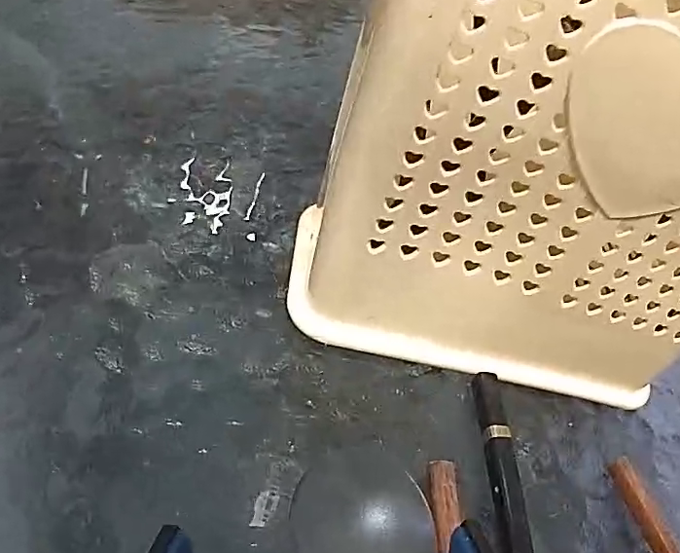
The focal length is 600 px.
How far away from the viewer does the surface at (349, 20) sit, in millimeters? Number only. 381
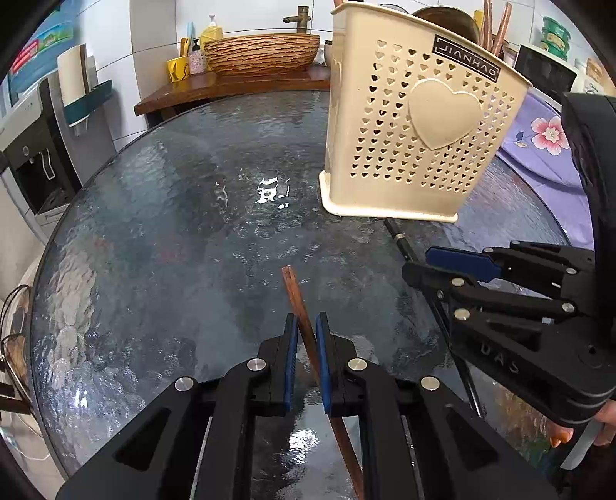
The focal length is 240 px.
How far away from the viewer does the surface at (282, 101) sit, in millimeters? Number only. 371
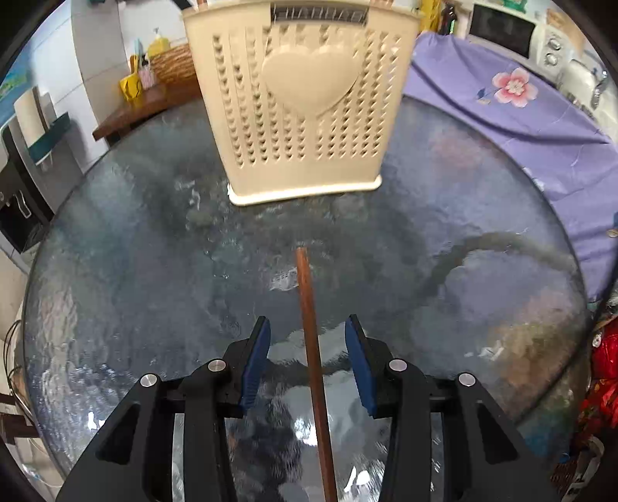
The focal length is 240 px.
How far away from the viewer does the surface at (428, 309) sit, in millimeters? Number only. 138
